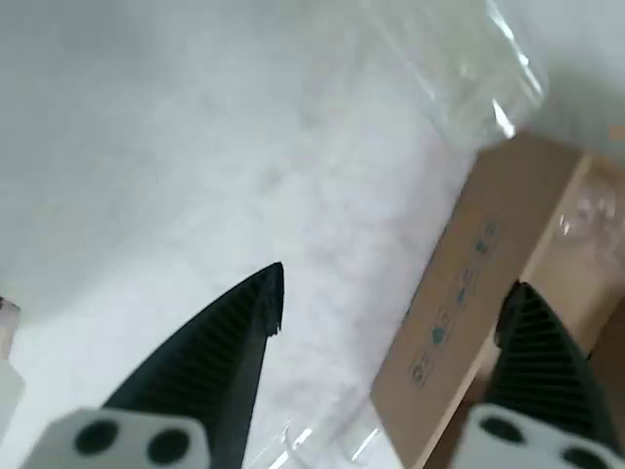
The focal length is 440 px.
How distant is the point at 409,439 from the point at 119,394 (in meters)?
0.181

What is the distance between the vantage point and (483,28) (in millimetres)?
191

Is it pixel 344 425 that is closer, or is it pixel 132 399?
pixel 132 399

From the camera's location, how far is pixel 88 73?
0.539 feet

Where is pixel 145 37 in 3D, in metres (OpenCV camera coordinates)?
(-0.065, -0.074, 0.165)

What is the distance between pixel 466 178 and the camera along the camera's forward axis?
22.5cm

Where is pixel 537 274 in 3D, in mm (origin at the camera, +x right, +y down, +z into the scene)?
(127, 23, 258)

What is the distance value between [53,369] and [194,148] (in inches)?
4.76

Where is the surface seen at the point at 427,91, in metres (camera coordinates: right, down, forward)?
(0.047, -0.064, 0.196)

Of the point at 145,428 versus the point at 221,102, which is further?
the point at 221,102

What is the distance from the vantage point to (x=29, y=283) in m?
0.182

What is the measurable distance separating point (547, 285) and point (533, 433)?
21.3 centimetres

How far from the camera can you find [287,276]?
20.9 cm

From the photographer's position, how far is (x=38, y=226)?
6.84 inches

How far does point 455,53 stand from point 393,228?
0.083m

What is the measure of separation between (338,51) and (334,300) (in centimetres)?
11.6

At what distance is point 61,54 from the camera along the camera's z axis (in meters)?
0.160

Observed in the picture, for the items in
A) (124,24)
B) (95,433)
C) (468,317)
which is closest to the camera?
(95,433)

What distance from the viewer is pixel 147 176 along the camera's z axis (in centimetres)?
17.9

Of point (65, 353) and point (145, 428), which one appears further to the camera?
point (65, 353)

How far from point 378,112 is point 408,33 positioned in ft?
0.111

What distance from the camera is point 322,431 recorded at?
0.818 ft

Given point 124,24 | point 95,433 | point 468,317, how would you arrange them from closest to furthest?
point 95,433 → point 124,24 → point 468,317
